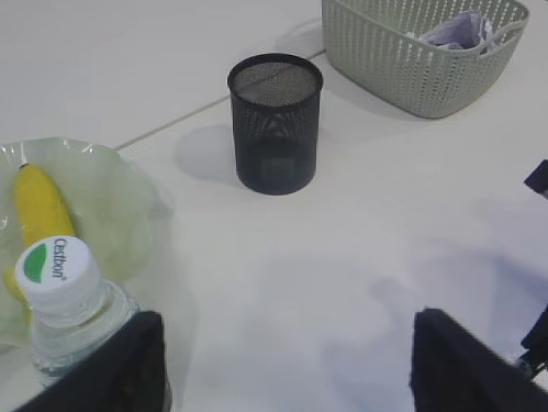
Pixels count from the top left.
Question: How far away from the viewer does point (443, 344) sit (m)? Digits only.
Answer: 0.099

Question: How much is the distance from the banana near (40, 208) to the basket near (399, 65) (m)? Digits only.
Answer: 0.377

Question: Please determine whether the plate near (135, 186) is closer to the camera than the waste paper near (459, 30).
Answer: Yes

Question: Identify whichever of the banana near (40, 208) and the basket near (399, 65) lies farther from the camera.
Answer: basket

Question: Estimate how far from the lens point (65, 379) is. Answer in m. Digits only.
Answer: 0.089

